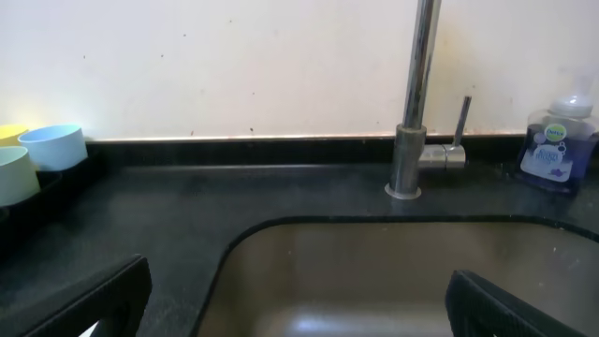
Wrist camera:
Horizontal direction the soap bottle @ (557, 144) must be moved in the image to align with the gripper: left.
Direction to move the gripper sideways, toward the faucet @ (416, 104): right.
